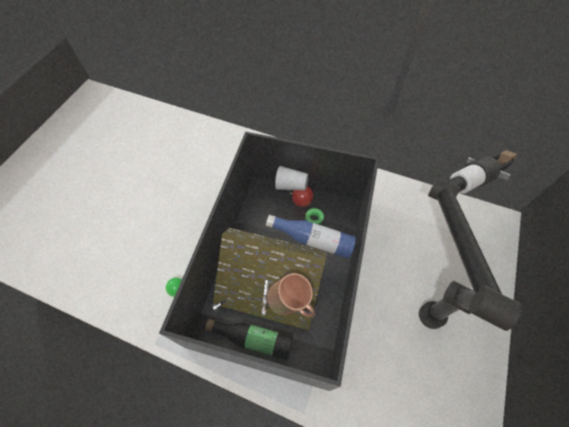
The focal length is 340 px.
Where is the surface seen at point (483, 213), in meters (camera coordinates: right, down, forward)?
(0.656, -0.001, 1.134)

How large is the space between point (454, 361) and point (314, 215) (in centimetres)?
56.8

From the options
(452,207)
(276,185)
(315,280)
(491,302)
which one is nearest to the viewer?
(491,302)

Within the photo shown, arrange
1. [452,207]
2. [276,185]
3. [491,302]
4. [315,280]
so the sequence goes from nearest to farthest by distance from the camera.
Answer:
[491,302], [452,207], [315,280], [276,185]

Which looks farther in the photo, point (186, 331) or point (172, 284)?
point (172, 284)

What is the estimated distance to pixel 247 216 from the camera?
1132mm

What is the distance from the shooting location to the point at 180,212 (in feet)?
3.77

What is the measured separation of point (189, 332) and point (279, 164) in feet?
1.85

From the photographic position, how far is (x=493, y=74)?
7.713ft

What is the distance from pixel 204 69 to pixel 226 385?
2.14m

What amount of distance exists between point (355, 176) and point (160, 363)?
1146mm

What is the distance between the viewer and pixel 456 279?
1.02 metres

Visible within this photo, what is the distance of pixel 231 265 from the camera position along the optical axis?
91.2 centimetres

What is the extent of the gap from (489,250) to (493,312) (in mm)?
569

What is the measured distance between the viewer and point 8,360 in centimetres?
148.8

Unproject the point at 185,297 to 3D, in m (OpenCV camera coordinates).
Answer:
(-0.239, 0.203, 0.828)

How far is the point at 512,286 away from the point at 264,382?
2.519 feet

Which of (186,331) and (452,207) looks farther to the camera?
(186,331)

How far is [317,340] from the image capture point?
94.0 centimetres

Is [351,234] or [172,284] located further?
[351,234]

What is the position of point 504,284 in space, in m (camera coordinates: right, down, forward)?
(0.651, 0.209, 1.015)

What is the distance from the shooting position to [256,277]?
0.91m

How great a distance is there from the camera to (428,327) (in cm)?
95.0
